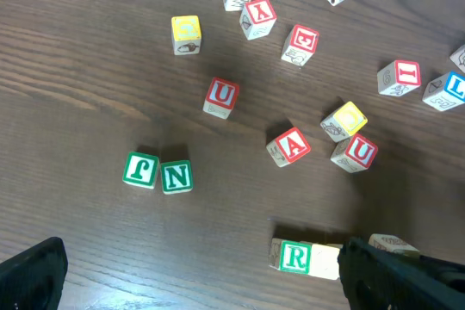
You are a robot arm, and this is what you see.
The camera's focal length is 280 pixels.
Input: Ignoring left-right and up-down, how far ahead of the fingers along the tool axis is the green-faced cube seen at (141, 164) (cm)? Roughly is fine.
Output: roughly 17 centimetres
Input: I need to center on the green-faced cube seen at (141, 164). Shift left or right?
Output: left
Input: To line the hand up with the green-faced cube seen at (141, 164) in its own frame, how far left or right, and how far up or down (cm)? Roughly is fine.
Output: left 6 centimetres, down 6 centimetres
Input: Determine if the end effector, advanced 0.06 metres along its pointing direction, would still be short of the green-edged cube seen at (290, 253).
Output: yep
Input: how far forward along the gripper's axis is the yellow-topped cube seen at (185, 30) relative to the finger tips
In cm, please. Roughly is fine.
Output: roughly 26 centimetres
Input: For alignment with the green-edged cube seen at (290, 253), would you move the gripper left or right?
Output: right
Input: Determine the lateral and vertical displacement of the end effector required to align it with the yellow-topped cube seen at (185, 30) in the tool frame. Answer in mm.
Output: left 15 millimetres, up 60 millimetres
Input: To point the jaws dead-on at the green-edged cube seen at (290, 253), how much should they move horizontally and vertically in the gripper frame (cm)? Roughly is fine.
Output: right 9 centimetres, down 13 centimetres
